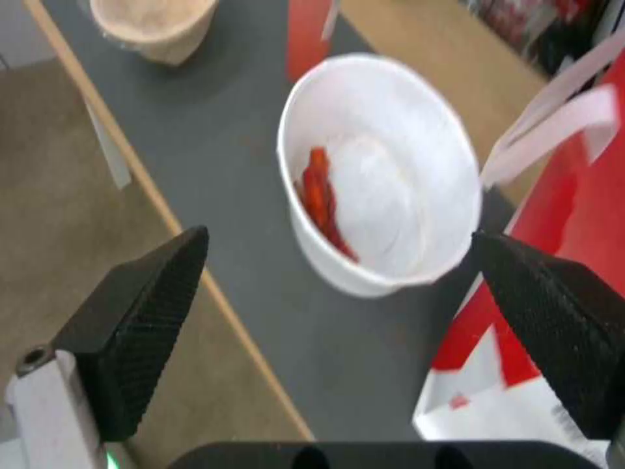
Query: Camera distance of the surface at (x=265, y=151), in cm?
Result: 43.4 centimetres
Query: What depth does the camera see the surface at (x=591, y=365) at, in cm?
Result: 7.2 centimetres
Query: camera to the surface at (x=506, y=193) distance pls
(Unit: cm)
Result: 50.1 centimetres
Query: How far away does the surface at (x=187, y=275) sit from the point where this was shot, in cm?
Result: 10.3 centimetres
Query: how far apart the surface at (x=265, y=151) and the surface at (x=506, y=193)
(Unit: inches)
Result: 15.0 inches
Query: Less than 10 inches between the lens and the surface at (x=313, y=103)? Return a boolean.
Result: false
